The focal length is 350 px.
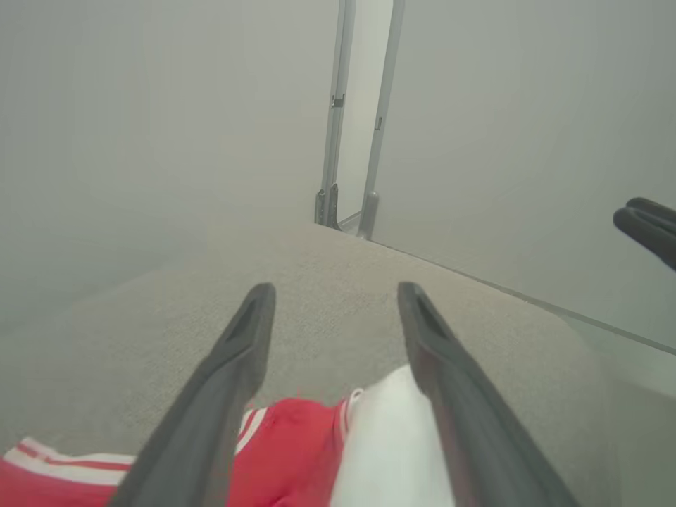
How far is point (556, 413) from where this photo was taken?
10.84 inches

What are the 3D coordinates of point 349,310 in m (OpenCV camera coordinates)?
(0.011, 0.061, 0.367)

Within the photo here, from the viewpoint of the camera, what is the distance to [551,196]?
0.773 metres

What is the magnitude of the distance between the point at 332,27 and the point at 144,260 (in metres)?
0.672

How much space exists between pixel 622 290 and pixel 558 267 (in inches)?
5.65

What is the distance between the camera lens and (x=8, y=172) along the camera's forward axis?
412mm

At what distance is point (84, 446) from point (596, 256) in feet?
3.097

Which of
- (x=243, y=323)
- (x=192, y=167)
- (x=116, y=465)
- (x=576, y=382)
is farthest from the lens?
(x=192, y=167)

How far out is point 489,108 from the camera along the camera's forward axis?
76.4 cm

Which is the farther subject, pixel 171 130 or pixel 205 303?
pixel 171 130

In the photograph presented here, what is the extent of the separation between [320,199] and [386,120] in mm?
301

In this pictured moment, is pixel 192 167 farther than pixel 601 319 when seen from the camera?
No

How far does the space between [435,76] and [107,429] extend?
2.837 ft

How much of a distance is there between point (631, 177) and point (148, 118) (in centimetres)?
92.1

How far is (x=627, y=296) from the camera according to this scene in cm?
77.9

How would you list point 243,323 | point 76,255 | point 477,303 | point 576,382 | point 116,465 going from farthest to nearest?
point 76,255
point 477,303
point 576,382
point 116,465
point 243,323

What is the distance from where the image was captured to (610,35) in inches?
24.12

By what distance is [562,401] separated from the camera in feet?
0.932

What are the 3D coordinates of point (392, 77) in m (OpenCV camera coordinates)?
(0.133, -0.434, 0.838)

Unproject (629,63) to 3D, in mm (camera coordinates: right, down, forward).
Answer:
(551, -359, 616)

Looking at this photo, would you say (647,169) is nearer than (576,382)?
No

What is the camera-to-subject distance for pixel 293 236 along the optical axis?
513 millimetres

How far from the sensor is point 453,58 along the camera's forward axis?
76.2 cm
